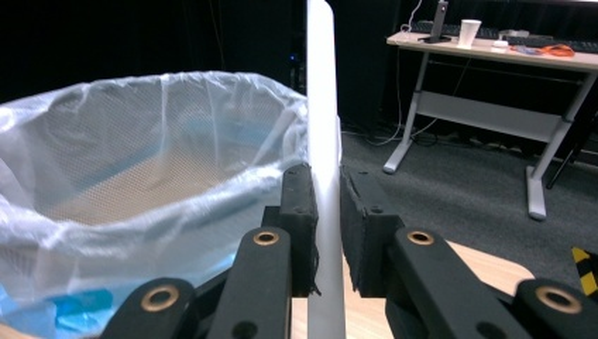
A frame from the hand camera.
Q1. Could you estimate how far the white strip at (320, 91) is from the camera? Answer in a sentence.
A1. The white strip at (320, 91) appears at a camera distance of 11.7 cm.

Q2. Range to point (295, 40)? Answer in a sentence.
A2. Point (295, 40) sits 188.2 cm from the camera.

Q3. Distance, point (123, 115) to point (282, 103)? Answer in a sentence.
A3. The direct distance between point (123, 115) and point (282, 103) works out to 16.4 cm.

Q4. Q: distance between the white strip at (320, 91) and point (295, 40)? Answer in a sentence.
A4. The Euclidean distance from the white strip at (320, 91) to point (295, 40) measures 192.3 cm.

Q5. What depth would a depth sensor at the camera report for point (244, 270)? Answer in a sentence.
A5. The distance between the lens and point (244, 270) is 5.9 cm.

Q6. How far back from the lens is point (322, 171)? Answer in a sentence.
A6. The range from the camera to point (322, 171) is 9.8 cm.

